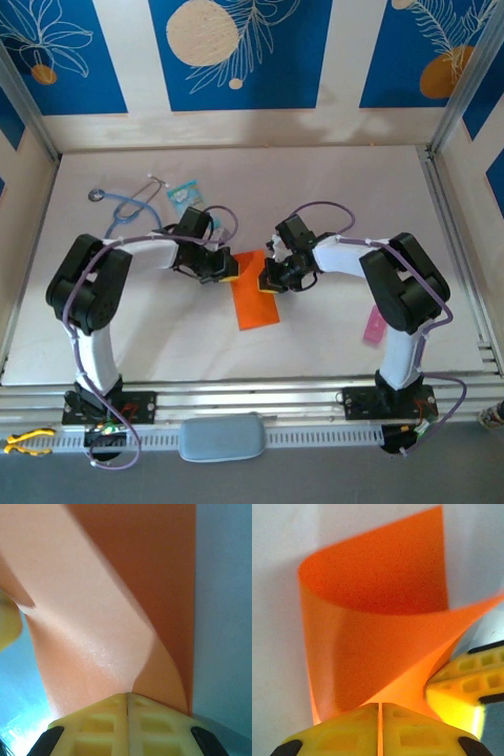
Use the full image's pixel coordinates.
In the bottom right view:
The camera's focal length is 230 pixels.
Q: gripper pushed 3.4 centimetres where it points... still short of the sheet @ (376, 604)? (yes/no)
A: No.
